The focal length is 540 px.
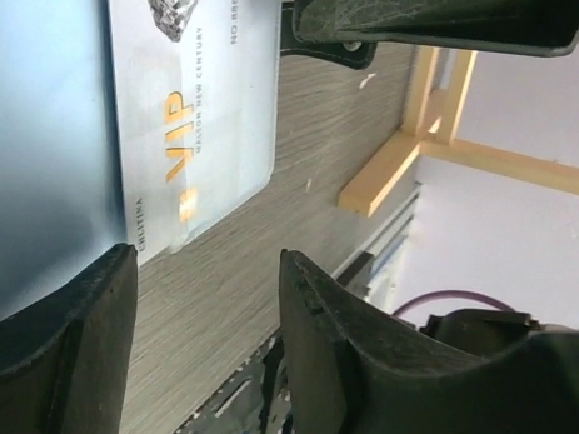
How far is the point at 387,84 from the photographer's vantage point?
0.40 m

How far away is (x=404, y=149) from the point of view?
0.45 meters

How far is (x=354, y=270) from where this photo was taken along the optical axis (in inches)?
18.56

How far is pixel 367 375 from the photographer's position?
68 millimetres

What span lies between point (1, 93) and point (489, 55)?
610mm

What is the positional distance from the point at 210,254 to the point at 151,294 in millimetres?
39

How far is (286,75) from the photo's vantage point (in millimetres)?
241

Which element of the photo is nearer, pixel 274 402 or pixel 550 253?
pixel 274 402

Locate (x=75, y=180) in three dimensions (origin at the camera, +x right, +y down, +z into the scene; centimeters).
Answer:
(-5.2, -0.9, 12.5)

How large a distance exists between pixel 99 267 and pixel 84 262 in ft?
0.06

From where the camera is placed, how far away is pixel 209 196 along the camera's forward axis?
0.588ft

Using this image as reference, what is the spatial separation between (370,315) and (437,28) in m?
0.10

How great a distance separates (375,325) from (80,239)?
7.8cm

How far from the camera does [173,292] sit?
210 mm

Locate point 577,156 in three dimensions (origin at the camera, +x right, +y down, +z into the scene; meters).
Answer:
(0.304, -0.065, 0.619)

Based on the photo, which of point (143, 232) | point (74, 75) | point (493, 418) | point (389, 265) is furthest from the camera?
point (389, 265)

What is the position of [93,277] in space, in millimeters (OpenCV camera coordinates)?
(-43, 13, 113)

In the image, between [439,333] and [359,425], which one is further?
[439,333]

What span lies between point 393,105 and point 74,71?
1.145ft

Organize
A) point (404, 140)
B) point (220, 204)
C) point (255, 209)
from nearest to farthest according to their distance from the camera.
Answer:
1. point (220, 204)
2. point (255, 209)
3. point (404, 140)

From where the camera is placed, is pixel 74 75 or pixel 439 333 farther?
pixel 439 333

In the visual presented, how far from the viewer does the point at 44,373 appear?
0.07 m

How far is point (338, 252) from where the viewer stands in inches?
16.84
